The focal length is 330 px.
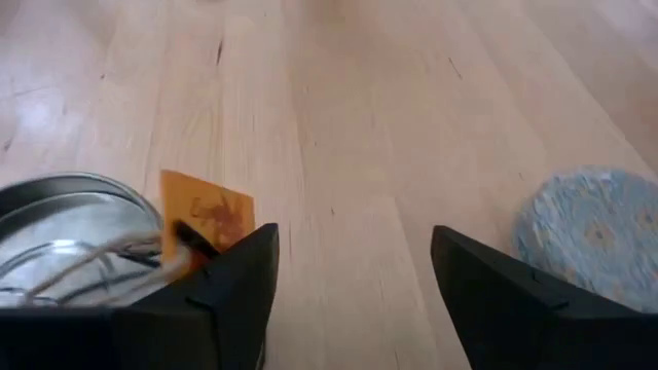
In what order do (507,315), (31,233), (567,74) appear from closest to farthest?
(507,315) < (31,233) < (567,74)

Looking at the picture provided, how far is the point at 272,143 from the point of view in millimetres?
208

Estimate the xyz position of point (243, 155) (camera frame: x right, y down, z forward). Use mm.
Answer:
(-51, -17, 205)

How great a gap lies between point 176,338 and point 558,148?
21.8 centimetres

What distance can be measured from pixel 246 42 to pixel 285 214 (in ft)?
0.504

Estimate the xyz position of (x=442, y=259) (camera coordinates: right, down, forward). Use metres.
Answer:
(0.034, 0.023, 0.098)

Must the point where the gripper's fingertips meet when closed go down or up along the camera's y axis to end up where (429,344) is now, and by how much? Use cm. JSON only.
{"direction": "down", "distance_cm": 5.3}

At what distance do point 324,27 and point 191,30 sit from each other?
109mm

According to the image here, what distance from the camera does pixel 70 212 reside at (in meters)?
0.180

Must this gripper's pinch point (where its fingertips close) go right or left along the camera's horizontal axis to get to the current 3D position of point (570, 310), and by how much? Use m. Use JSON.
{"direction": "right", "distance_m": 0.032}

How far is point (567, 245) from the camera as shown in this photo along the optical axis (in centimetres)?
12.8

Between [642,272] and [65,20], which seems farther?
[65,20]

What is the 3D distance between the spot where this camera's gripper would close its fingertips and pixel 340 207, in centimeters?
7.4

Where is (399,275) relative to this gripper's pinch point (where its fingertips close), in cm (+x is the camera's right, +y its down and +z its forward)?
(2.5, 2.7, 5.4)

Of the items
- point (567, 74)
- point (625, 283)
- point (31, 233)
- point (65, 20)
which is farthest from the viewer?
point (65, 20)

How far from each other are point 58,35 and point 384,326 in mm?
345

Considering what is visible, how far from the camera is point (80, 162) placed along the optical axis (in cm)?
21.0

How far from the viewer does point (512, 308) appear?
2.64 inches

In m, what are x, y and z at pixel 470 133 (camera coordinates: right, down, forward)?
(0.087, -0.030, 0.202)

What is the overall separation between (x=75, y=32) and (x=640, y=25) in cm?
44.4

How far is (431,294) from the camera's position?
0.157 m

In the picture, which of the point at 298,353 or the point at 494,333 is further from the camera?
the point at 298,353

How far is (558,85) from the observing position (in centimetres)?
21.7

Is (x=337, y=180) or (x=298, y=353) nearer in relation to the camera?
(x=298, y=353)

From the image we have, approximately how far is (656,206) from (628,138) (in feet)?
0.273

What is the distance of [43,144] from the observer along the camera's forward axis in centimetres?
22.0

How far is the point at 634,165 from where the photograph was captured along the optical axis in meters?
0.185
